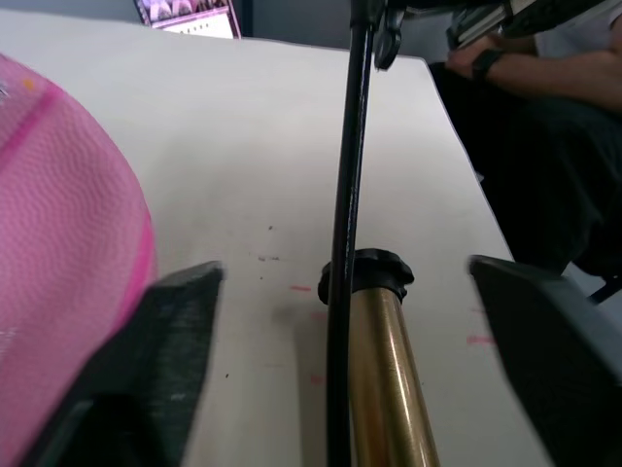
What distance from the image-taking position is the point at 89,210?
124 millimetres

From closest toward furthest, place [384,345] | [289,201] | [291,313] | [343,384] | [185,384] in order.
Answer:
[185,384]
[343,384]
[384,345]
[291,313]
[289,201]

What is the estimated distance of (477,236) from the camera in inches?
9.76

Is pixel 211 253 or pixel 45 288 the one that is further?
pixel 211 253

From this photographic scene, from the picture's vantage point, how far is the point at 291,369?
0.555 ft

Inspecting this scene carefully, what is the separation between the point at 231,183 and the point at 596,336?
24.6 cm

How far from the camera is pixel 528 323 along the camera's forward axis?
77 mm

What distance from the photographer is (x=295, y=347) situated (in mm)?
178

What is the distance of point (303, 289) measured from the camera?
0.205 m

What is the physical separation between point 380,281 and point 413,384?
0.049 m

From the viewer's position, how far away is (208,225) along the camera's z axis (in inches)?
9.51

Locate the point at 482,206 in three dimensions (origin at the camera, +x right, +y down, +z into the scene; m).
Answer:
(0.120, -0.023, 0.275)

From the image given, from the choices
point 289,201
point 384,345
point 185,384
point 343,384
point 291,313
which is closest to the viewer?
point 185,384

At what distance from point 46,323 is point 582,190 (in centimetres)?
67.7

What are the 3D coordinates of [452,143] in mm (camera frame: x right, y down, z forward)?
(126, -87, 353)

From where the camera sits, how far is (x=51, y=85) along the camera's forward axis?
13.6 cm

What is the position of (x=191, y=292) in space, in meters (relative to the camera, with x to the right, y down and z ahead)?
(-0.024, 0.011, 0.077)

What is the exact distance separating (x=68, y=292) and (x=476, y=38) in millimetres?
193

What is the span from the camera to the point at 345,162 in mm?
107

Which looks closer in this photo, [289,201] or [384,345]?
[384,345]

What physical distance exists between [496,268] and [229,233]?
174mm

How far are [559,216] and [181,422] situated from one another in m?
0.663

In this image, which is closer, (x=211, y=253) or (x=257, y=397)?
(x=257, y=397)
